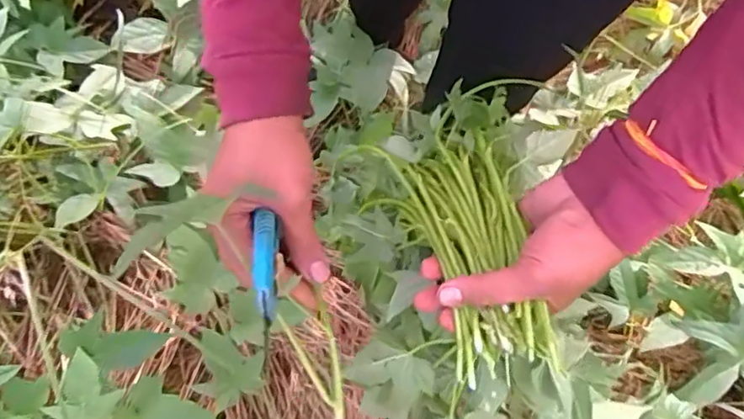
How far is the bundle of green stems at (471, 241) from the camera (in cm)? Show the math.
Edge pixels: (434, 135), (496, 364)
True size ≈ 18.2 cm
Size in pixels = √((496 - 434)² + (364 - 135)²) = 237 px
Focal length ≈ 590 px
Depth = focal length × true size / size in pixels = 590 × 18.2 / 237 = 45.3 cm
